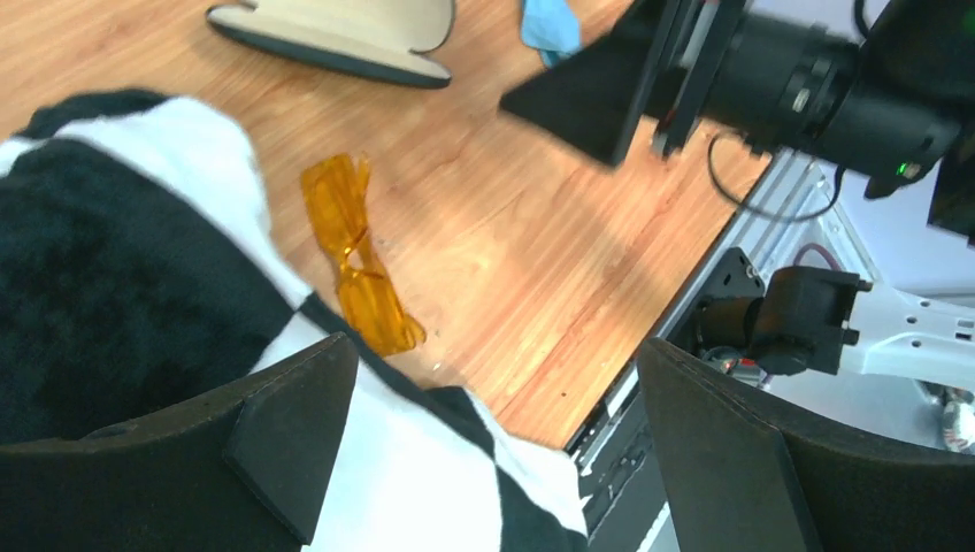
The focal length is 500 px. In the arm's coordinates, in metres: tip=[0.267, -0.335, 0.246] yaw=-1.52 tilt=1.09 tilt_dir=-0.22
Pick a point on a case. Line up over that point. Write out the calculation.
Case: at (334, 29)
Spot straight below the gripper: (348, 348)
Offset right in the picture ≈ -0.028 m
Offset up in the picture ≈ 0.238 m
Picture right, in the arm's axes = (cos(yaw), sin(yaw)) = (cos(-1.52), sin(-1.52)) = (0.051, -0.999)
Picture up, in the arm's axes = (-sin(yaw), cos(yaw)) = (0.999, 0.051)
Move = offset right * picture right + offset up * picture up = -0.028 * (0.051, -0.999) + 0.238 * (0.999, 0.051) = (0.236, 0.040) m
New position = tip + move = (0.267, -0.335) + (0.236, 0.040) = (0.503, -0.295) m
Distance to move = sqrt(0.236^2 + 0.040^2) = 0.239 m
Lined up already (within 0.02 m)? 0.239 >= 0.02, so no
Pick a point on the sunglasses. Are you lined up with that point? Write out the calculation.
Sunglasses: at (351, 259)
Spot straight below the gripper: (348, 348)
Offset right in the picture ≈ -0.004 m
Offset up in the picture ≈ 0.063 m
Picture right, in the arm's axes = (cos(yaw), sin(yaw)) = (cos(-1.52), sin(-1.52)) = (0.051, -0.999)
Picture up, in the arm's axes = (-sin(yaw), cos(yaw)) = (0.999, 0.051)
Move = offset right * picture right + offset up * picture up = -0.004 * (0.051, -0.999) + 0.063 * (0.999, 0.051) = (0.063, 0.007) m
New position = tip + move = (0.267, -0.335) + (0.063, 0.007) = (0.330, -0.328) m
Distance to move = sqrt(0.063^2 + 0.007^2) = 0.063 m
Lined up (within 0.02 m)? 0.063 >= 0.02, so no
